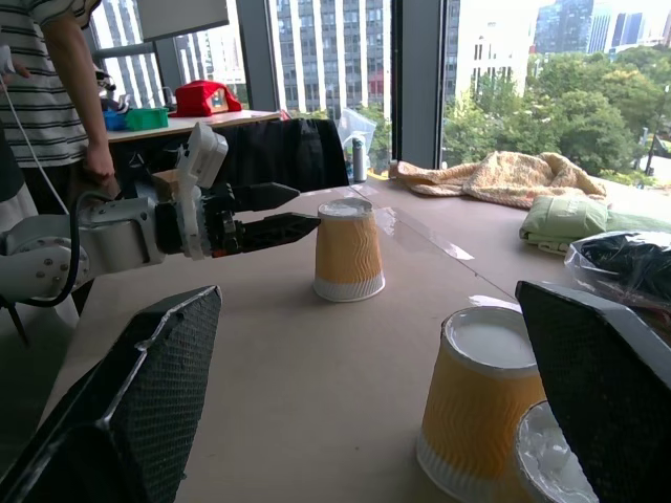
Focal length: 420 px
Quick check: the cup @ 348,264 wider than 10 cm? no
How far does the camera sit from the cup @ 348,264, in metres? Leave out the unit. 0.384
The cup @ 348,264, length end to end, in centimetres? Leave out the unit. 10.0
